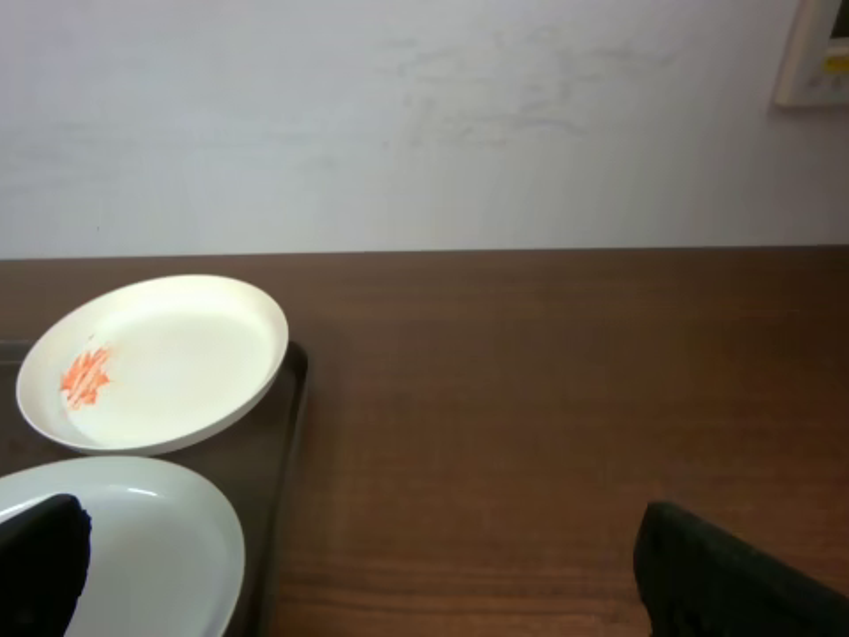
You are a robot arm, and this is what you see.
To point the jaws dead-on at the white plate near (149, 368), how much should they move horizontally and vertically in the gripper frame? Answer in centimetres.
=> 15.9cm left / 14.3cm down
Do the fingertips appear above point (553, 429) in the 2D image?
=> no
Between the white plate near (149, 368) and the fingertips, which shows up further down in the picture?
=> the fingertips
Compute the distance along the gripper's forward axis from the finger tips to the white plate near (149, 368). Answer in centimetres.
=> 30.2cm
